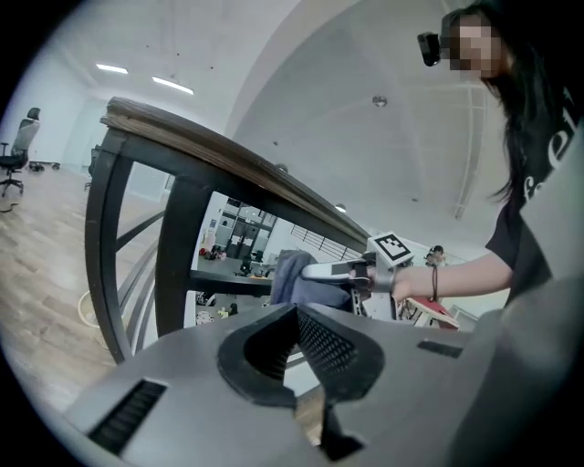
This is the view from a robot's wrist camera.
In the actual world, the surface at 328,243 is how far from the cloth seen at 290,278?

The vector from the surface at 328,243 to the cloth seen at 290,278 has a length of 781.1 centimeters.

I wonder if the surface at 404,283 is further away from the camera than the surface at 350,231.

no

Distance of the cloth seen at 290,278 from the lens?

The distance from the camera to the cloth seen at 290,278 comes out to 22.7 centimeters.

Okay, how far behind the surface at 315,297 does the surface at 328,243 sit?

Compared with the surface at 315,297, the surface at 328,243 is farther from the lens by 756.9 centimeters.

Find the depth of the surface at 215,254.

The camera sees the surface at 215,254 at a depth of 763.2 centimeters.

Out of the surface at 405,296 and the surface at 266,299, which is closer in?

Looking at the surface at 405,296 and the surface at 266,299, the camera sits closer to the surface at 405,296.

